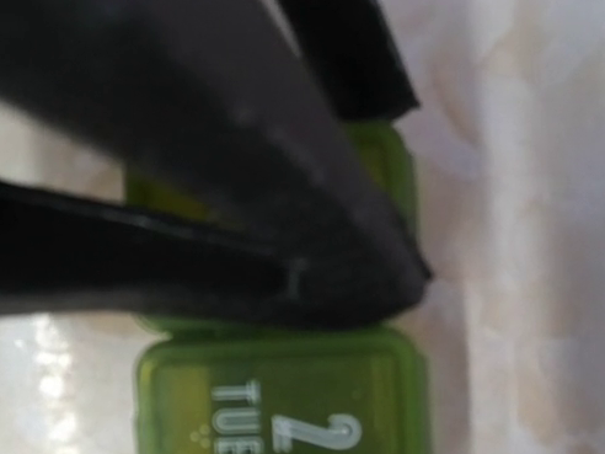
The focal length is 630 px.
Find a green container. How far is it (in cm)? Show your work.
Position in the image: (283, 431)
Opposite edges: (138, 439), (428, 425)
Apparent size = √((428 - 138)² + (439 - 425)²) = 290 px
Physical size ≈ 4.1 cm
Distance from the camera = focal length × physical size / apparent size = 630 × 4.1 / 290 = 8.9 cm
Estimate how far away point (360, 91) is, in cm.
8.8
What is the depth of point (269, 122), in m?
0.041
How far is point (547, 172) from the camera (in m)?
0.110
